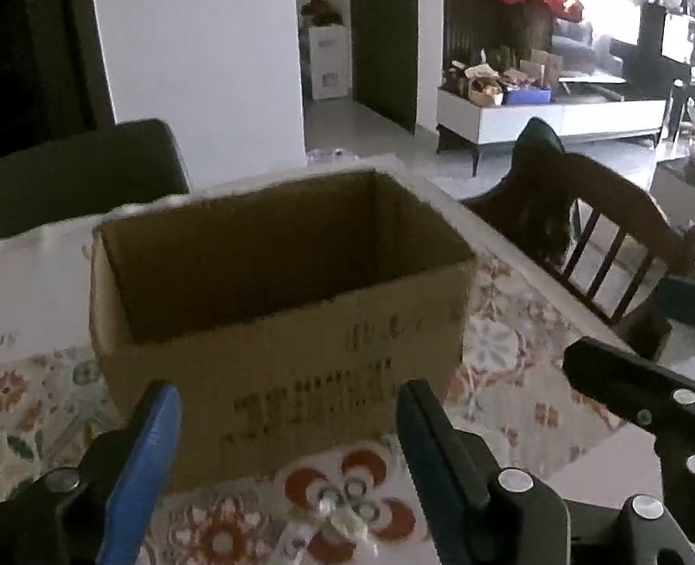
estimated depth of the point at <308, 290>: 42.2cm.
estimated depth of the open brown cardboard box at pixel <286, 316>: 24.0cm.
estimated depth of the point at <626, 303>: 58.2cm.
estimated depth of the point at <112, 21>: 105.3cm.
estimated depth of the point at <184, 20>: 114.7cm.
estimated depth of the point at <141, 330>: 37.3cm.
